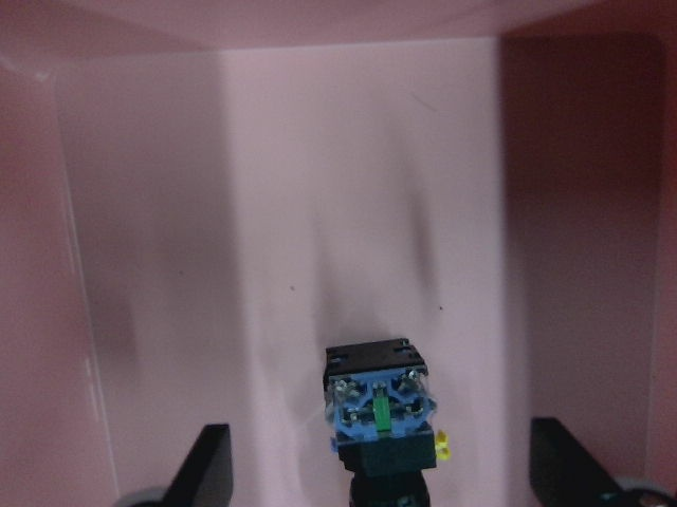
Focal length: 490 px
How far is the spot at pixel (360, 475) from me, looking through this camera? 168 millimetres
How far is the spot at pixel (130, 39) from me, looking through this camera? 151 millimetres
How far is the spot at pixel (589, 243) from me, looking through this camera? 186 millimetres
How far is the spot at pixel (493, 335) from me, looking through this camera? 190 millimetres
